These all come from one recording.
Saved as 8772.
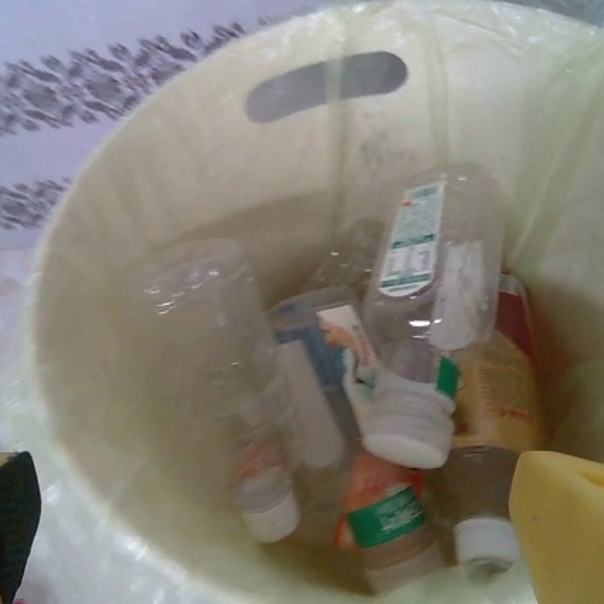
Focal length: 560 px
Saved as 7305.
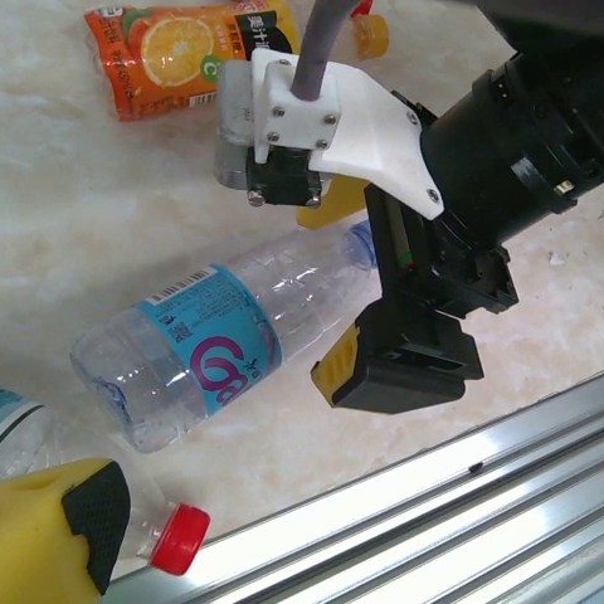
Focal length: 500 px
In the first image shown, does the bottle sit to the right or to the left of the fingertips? Right.
